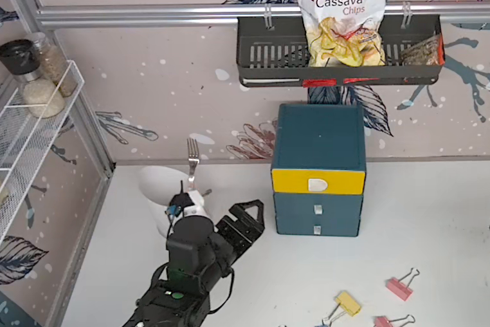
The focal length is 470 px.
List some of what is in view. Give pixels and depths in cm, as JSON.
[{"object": "yellow top drawer", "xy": [281, 181], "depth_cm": 93.2}, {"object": "teal lower drawer", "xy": [299, 213], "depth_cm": 98.5}, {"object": "white wire spice rack", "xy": [17, 138], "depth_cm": 83.9}, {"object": "white spice jar black lid", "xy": [21, 58], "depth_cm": 78.6}, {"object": "teal drawer cabinet", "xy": [319, 174], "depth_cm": 94.0}, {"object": "brown spice jar", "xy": [53, 63], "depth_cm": 86.1}]
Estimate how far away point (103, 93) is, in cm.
111.4
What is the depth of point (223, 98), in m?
1.14
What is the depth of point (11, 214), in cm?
72.2
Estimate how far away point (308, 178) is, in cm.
91.9
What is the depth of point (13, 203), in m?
0.74
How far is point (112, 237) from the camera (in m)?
1.08
